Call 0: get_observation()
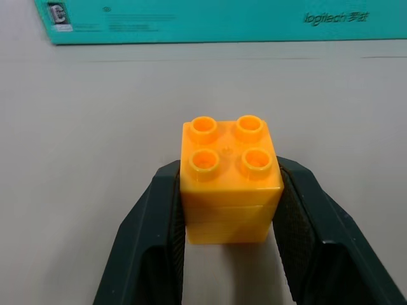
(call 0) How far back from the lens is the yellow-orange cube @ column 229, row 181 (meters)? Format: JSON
{"result_m": 0.076}
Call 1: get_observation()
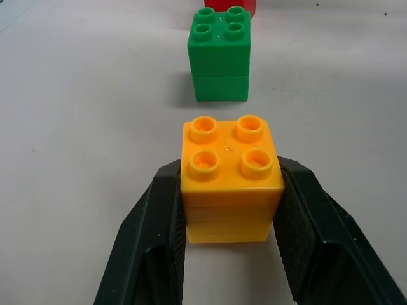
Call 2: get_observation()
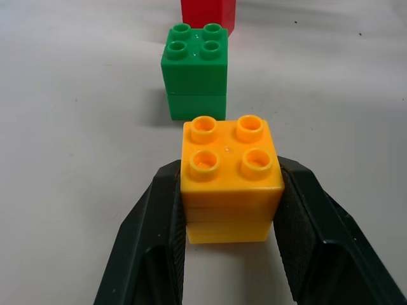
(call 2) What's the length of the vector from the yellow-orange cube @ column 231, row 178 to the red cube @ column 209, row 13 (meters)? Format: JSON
{"result_m": 0.131}
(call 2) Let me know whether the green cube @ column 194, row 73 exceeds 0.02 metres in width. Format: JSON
{"result": true}
